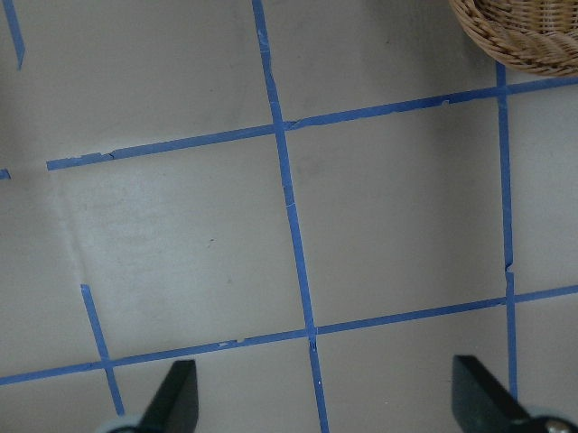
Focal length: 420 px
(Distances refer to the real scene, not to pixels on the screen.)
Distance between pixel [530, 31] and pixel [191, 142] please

14.1 inches

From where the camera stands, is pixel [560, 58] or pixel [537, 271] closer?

pixel [560, 58]

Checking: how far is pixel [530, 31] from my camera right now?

16.3 inches

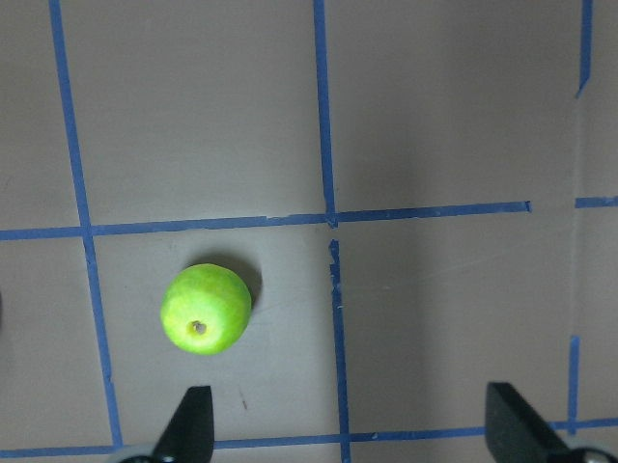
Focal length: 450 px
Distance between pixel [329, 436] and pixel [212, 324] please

7.7 inches

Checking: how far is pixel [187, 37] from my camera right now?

16.0 inches

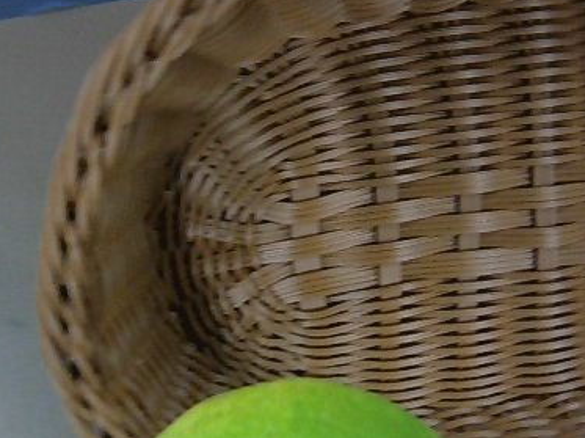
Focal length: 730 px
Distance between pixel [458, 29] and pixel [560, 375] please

6.1 inches

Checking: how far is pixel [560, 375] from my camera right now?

12.8 inches

